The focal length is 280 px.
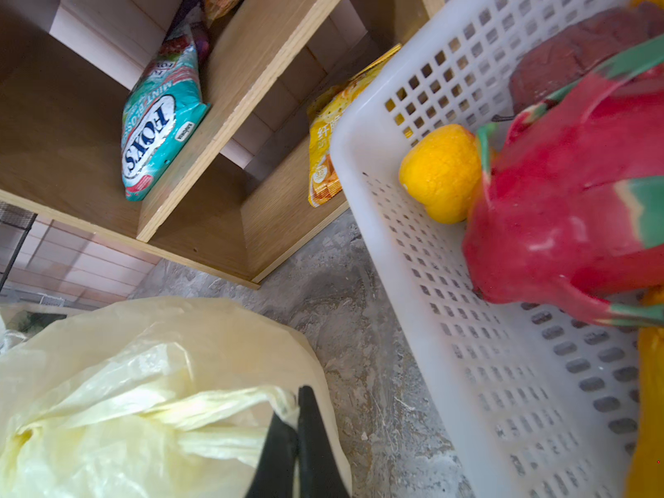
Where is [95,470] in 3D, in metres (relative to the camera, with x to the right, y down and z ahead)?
(-0.087, 0.077, 0.092)

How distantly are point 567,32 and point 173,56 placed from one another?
1.066 feet

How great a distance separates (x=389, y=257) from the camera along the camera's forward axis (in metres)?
0.16

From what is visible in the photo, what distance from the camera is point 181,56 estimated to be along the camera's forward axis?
0.865ft

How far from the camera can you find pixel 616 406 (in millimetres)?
174

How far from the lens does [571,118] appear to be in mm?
141

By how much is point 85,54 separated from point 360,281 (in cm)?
51.0

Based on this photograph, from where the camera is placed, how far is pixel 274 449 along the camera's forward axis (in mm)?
66

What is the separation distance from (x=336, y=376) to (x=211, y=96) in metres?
0.28

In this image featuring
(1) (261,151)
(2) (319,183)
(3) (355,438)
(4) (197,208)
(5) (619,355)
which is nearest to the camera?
(5) (619,355)

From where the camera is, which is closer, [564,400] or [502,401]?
[502,401]

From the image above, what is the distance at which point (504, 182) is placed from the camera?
0.510 ft

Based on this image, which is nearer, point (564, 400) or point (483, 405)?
point (483, 405)

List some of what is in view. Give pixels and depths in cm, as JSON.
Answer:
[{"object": "yellow toy lemon", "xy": [441, 173], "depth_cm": 20.7}]

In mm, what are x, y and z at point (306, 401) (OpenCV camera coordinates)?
(-8, 42, 83)

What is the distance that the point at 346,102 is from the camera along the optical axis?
0.33 m

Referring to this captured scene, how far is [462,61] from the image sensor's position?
0.714 feet

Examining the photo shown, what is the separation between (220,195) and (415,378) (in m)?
0.35
